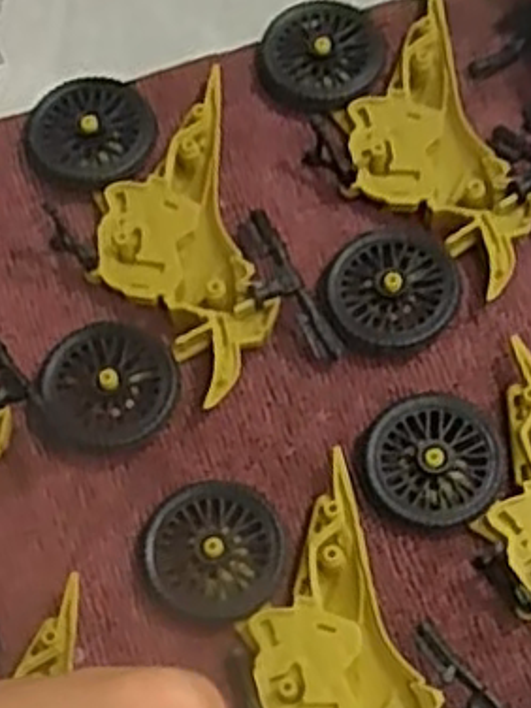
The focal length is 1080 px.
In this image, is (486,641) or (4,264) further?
(4,264)

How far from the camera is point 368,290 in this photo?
0.31 meters

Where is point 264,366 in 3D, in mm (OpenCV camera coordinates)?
(0, 4, 306)

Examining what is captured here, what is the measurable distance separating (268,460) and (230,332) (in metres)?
0.04

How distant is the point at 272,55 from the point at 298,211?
0.176 ft

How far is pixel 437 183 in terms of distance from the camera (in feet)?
1.07

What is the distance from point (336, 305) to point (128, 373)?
61 mm

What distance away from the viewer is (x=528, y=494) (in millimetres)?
285

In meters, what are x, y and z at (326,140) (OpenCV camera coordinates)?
(0.018, -0.061, 0.332)

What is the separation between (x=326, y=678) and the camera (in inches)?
10.27

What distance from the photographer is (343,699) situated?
0.848 ft

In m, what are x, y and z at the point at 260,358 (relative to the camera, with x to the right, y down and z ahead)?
(-0.001, 0.002, 0.306)

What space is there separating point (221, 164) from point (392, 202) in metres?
0.05

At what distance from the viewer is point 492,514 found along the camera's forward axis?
28.3cm

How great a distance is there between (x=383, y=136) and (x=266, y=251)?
0.181 feet

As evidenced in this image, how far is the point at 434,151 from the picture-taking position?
0.33 metres

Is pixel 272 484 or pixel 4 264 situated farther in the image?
pixel 4 264

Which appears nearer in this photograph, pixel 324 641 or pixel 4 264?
pixel 324 641

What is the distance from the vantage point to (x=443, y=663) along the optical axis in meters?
0.26

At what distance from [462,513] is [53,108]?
16.9 centimetres

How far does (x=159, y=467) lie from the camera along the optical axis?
0.29 m
